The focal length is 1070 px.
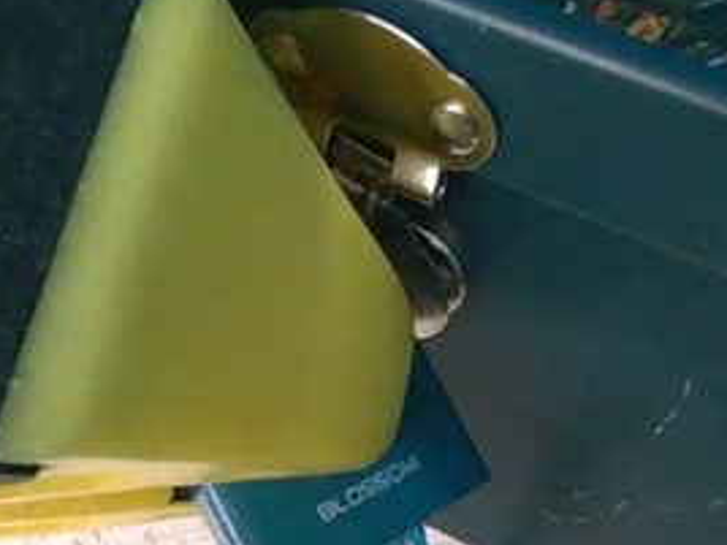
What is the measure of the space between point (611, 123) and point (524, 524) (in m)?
0.066

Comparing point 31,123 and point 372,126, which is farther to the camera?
point 372,126

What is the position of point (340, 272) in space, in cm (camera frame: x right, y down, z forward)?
(-0.2, 0.0, 8.3)

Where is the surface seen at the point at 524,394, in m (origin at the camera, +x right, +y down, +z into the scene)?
(0.017, 0.013, 0.112)

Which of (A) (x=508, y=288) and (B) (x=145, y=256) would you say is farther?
(A) (x=508, y=288)

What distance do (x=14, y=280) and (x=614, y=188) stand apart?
0.046 metres

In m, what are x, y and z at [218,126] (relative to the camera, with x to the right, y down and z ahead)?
(-0.009, -0.009, 0.070)

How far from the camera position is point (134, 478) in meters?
0.069

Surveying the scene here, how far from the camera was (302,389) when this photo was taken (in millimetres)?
80

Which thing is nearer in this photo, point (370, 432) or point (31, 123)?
point (31, 123)

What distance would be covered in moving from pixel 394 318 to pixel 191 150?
30 mm

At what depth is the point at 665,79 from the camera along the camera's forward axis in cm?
7.6

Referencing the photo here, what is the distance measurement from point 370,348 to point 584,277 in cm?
2.1

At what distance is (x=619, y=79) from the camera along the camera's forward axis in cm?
7.8

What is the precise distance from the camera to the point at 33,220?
0.204 ft

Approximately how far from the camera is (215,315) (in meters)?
0.070

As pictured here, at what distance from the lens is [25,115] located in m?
0.063

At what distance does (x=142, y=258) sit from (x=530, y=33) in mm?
34

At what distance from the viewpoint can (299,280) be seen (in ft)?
0.257

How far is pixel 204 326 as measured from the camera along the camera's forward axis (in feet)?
0.228
